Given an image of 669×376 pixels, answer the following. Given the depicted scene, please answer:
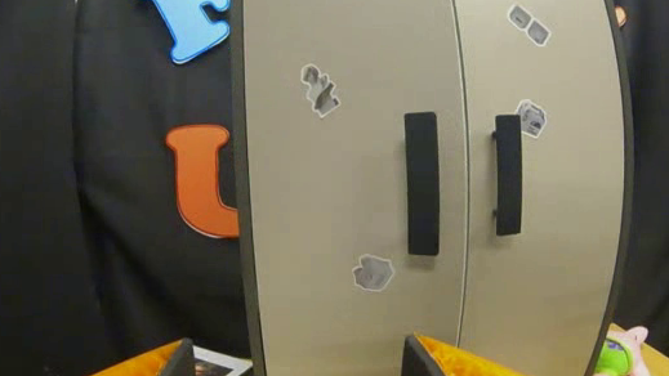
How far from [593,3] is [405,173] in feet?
1.18

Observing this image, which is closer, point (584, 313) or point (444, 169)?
point (444, 169)

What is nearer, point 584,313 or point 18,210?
point 584,313

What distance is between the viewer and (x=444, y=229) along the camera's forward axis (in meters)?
0.38

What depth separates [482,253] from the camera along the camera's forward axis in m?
0.41

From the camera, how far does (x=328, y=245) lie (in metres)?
0.41

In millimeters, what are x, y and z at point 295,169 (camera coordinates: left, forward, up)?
(39, 415, 21)

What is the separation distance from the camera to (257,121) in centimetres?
42.1

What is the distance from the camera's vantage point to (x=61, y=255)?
80.0 cm

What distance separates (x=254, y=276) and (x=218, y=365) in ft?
1.38

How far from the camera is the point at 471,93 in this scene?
0.38 metres

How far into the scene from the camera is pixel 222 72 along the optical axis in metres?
0.93

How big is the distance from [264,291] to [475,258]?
230 millimetres

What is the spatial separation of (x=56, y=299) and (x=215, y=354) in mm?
411

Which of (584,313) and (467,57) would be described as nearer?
(467,57)

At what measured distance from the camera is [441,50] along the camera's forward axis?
357mm

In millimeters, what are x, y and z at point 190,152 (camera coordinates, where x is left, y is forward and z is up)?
(338, 917, 92)
